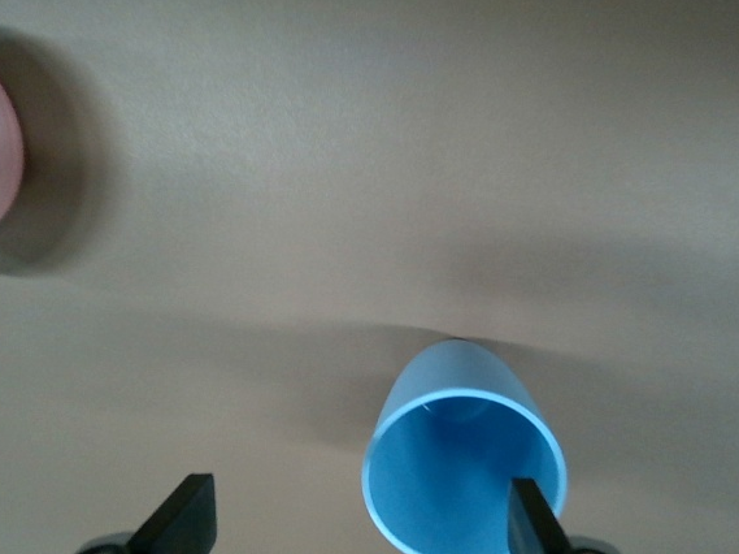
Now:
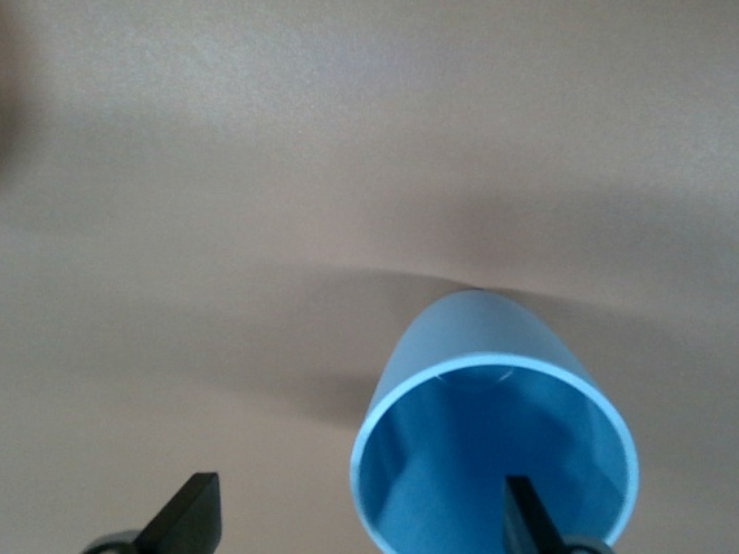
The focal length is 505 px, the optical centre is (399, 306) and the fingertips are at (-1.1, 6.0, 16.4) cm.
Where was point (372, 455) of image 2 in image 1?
[378, 460]
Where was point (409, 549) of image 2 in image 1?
[405, 535]
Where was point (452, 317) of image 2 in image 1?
[440, 359]
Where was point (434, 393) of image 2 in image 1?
[423, 418]
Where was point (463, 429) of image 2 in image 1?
[445, 450]
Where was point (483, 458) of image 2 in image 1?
[461, 472]
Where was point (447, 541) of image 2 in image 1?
[433, 531]
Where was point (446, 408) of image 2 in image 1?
[431, 431]
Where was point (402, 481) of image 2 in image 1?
[398, 486]
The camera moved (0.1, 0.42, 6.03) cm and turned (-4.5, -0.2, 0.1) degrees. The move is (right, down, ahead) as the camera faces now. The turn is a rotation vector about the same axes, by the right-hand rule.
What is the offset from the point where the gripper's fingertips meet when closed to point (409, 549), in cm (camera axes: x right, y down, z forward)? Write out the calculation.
In image 1: (405, 535)
Lens distortion: small
Without the rotation = (405, 535) rotated by (4.5, 0.2, -0.1) degrees = (407, 489)
Disparity in y = 489 - 549 = -60 px
Pixels from centre = 489 - 306 = 183 px
Depth = (focal length * move down - pixels from centre * move ahead) / disparity = (505 * 0.42 - 183 * 6.03) / (-60) = (212.1 - 1103.49) / (-60) = -891.39 / (-60) = 14.9 cm
Right of the camera = (x - centre x) * depth / focal length = (409 - 399) * 14.9 / 505 = 0.3 cm
Down from the camera = (y - centre y) * depth / focal length = (549 - 306) * 14.9 / 505 = 7.2 cm
Offset = (right, down, depth) - fingertips = (0.3, 7.2, 14.9) - (-1.1, 6.0, 16.4) = (1.4, 1.2, -1.5) cm
Would closing now pinch that exact spot? maybe
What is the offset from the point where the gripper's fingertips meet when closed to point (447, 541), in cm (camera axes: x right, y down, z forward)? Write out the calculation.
In image 1: (433, 531)
Lens distortion: small
Without the rotation = (433, 531) rotated by (4.5, 0.2, -0.1) degrees = (434, 485)
Disparity in y = 485 - 541 = -56 px
Pixels from centre = 485 - 306 = 179 px
Depth = (focal length * move down - pixels from centre * move ahead) / disparity = (505 * 0.42 - 179 * 6.03) / (-56) = (212.1 - 1079.37) / (-56) = -867.27 / (-56) = 15.5 cm
Right of the camera = (x - centre x) * depth / focal length = (447 - 399) * 15.5 / 505 = 1.5 cm
Down from the camera = (y - centre y) * depth / focal length = (541 - 306) * 15.5 / 505 = 7.2 cm
Offset = (right, down, depth) - fingertips = (1.5, 7.2, 15.5) - (-1.1, 6.0, 16.4) = (2.6, 1.2, -0.9) cm
Would closing now pinch that exact spot? maybe
